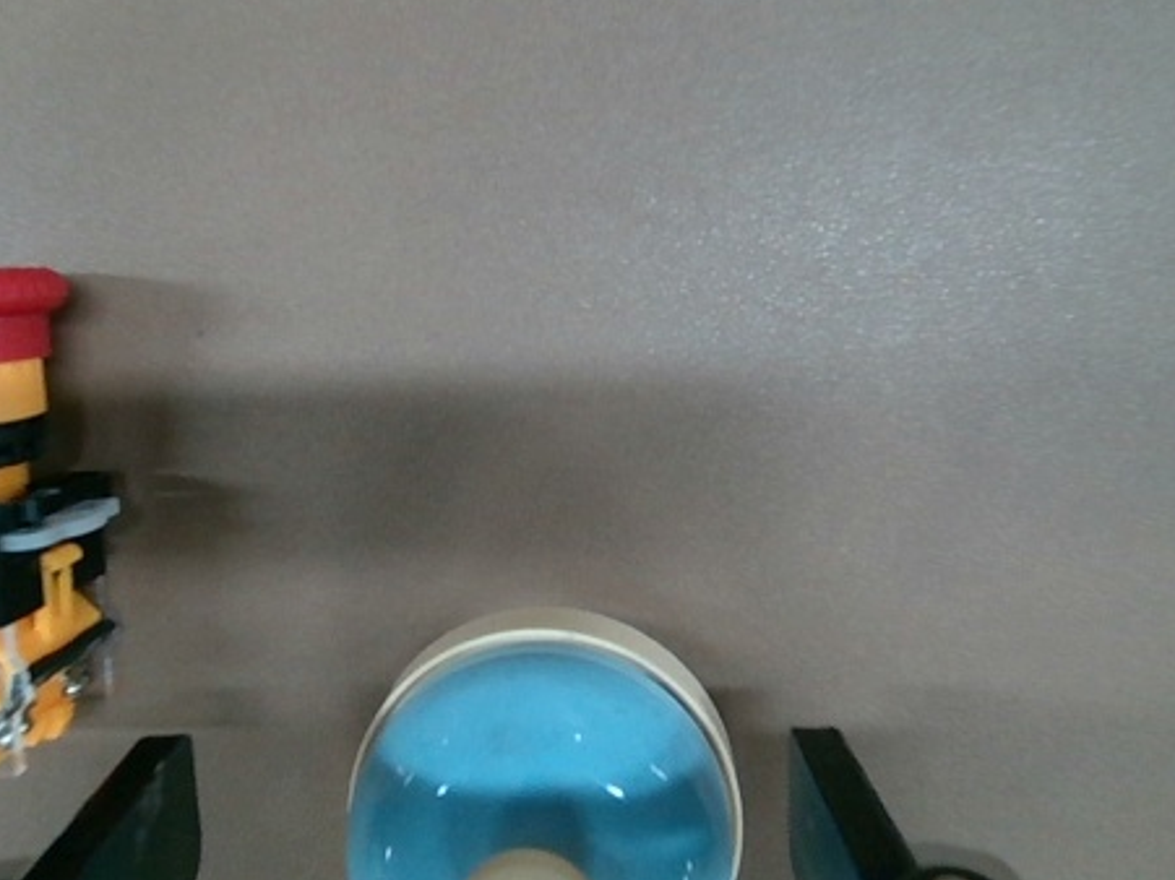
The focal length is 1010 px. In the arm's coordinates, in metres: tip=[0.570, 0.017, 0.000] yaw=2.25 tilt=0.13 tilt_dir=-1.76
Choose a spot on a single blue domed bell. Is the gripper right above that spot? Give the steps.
Single blue domed bell: pixel (540, 808)
Spot straight below the gripper: (491, 750)
Offset right in the picture: about 0.011 m
Offset up in the picture: about 0.000 m
Picture right, in the arm's axes = (cos(yaw), sin(yaw)) = (cos(2.25), sin(2.25)) = (-0.628, 0.778)
Picture up, in the arm's axes = (-sin(yaw), cos(yaw)) = (-0.778, -0.628)
Move = offset right * picture right + offset up * picture up = 0.011 * (-0.628, 0.778) + 0.000 * (-0.778, -0.628) = (-0.007, 0.009) m
Goal = tip + move = (0.570, 0.017) + (-0.007, 0.009) = (0.563, 0.026) m
Length of the move = sqrt((-0.007)^2 + 0.009^2) = 0.011 m
Lined up (within 0.02 m)? 0.011 < 0.02, so yes
